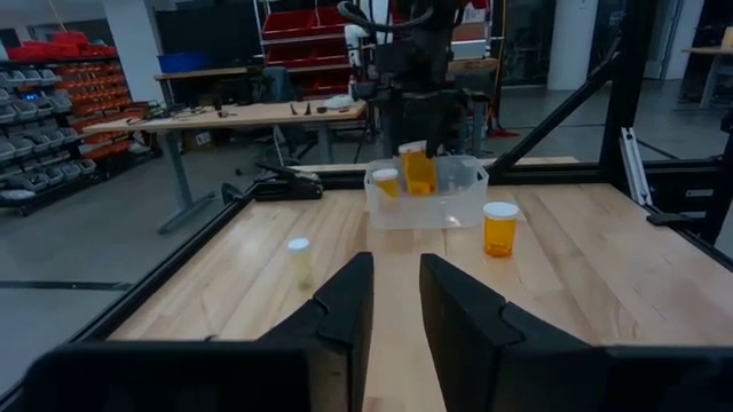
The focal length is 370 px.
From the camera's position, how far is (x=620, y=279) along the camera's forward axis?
1.447 ft

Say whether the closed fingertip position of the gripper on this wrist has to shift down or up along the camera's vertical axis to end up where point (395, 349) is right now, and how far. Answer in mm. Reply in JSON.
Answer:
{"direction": "down", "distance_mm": 119}

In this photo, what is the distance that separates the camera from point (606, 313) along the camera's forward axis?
392 mm

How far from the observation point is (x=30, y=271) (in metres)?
2.251

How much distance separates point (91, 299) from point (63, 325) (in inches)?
7.87

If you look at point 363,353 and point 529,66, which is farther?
point 529,66

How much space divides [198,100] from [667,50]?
576.8 cm

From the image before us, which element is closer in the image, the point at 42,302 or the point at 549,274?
the point at 549,274

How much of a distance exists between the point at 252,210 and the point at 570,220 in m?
0.567

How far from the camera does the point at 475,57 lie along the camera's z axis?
2208 mm

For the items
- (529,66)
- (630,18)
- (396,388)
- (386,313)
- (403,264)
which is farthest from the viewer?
(529,66)

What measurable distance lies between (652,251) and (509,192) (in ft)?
0.846

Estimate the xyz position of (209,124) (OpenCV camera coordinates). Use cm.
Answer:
(-95.9, -51.4, 221.3)

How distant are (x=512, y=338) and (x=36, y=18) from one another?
5487 mm

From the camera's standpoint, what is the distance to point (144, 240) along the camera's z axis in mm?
2535

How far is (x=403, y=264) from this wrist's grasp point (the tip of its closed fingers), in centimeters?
40.2

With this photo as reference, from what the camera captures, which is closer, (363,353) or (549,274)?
(363,353)

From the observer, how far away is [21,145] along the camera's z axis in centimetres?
328.6

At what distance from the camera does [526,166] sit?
0.761 metres

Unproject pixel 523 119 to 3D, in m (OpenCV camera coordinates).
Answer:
(1.763, -1.028, 4.204)

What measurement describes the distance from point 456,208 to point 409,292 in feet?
0.614

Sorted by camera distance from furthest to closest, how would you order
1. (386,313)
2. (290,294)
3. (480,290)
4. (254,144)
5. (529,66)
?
(529,66) → (254,144) → (290,294) → (386,313) → (480,290)

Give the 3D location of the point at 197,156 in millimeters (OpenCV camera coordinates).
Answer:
(-2056, -643, 4426)

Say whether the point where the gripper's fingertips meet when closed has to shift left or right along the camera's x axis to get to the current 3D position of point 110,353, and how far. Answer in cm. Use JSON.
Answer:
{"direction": "left", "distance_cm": 3.5}

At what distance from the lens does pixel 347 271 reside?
0.091 m

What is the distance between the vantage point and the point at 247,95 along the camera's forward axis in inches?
120.92

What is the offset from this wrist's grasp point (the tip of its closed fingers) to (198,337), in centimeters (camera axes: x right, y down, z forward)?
(-19.5, 11.9, 29.1)
